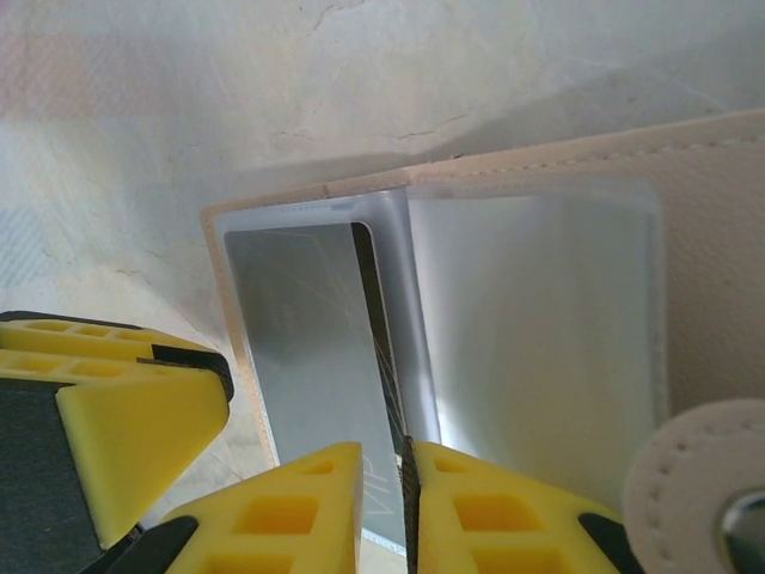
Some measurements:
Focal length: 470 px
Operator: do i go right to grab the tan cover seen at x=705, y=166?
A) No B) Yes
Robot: B
